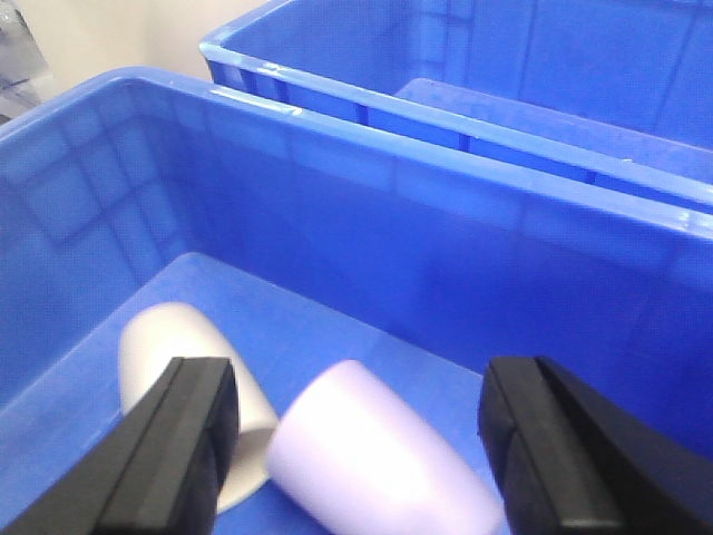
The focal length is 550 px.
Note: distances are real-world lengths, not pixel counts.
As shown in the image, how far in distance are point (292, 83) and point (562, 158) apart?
0.170 metres

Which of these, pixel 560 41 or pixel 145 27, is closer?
pixel 145 27

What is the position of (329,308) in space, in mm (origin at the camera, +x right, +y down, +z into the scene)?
(-20, 44, 406)

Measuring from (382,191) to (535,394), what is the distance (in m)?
0.210

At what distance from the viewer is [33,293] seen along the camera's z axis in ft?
1.155

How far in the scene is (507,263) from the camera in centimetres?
28.7

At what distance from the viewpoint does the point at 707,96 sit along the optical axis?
496 mm

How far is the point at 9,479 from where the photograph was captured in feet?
1.071

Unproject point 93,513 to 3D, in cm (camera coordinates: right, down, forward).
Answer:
(-3.3, 3.4, 7.1)

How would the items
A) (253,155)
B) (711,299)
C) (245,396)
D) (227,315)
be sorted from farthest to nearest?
1. (227,315)
2. (253,155)
3. (245,396)
4. (711,299)

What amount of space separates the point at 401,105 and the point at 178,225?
0.695 feet

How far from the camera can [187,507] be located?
0.079 meters

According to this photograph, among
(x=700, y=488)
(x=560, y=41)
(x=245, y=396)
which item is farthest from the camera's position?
(x=560, y=41)

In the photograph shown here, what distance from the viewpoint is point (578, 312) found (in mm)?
283

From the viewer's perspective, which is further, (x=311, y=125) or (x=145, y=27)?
(x=145, y=27)

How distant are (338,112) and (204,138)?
0.088 m

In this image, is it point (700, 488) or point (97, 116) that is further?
point (97, 116)

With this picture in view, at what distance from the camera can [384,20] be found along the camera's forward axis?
1.817ft

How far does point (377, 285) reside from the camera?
1.175 feet

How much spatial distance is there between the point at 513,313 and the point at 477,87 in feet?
1.262

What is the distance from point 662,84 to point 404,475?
448 mm

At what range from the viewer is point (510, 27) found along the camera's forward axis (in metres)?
0.560

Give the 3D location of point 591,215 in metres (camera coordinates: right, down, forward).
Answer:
(0.104, -0.015, 0.245)
